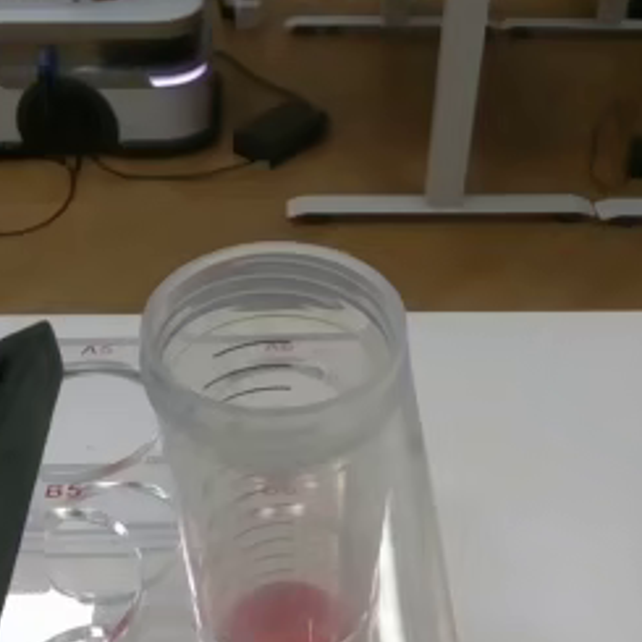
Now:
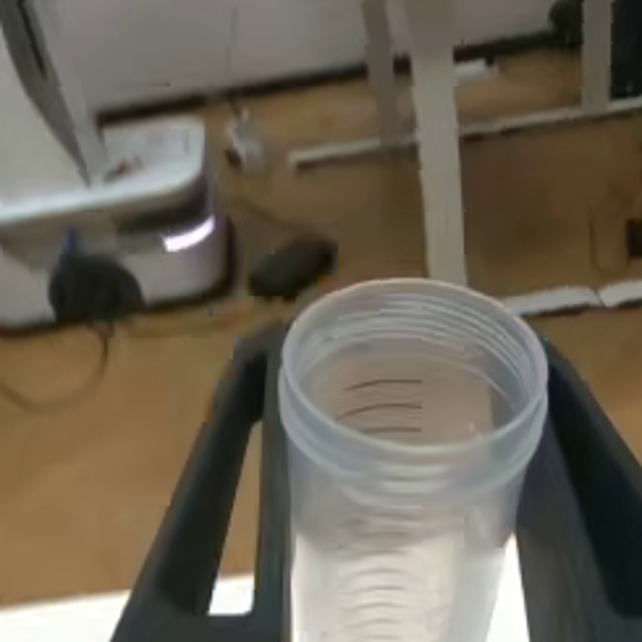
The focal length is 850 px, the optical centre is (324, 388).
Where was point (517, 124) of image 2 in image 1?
[526, 26]
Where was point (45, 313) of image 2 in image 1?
[11, 135]
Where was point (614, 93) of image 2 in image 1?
[631, 12]
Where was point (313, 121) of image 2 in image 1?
out of view
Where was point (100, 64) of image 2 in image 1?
out of view
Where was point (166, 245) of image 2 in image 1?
[151, 83]
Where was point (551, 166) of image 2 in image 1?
[559, 73]
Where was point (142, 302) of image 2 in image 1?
[117, 141]
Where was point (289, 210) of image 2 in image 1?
[279, 75]
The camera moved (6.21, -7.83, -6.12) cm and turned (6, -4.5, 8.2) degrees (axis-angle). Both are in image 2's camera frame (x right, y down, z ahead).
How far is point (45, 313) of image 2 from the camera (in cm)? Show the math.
In image 1: (11, 135)
Lens distortion: small
Corrected for the turn = (11, 135) rotated by (-6, 4.5, -8.2) degrees = (66, 274)
Disparity in y = 274 - 313 = -39 px
Pixels from centre = 274 - 388 = -114 px
Depth = (focal length · move down - pixels from centre · move ahead) / disparity = (850 · (-7.83) - (-114) · (-6.12)) / (-39) = (-6655.5 - 697.68) / (-39) = -7353.18 / (-39) = 188.5 cm
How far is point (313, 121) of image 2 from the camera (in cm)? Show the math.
In image 1: out of view, so can't triangulate
Depth ≈ 275.8 cm
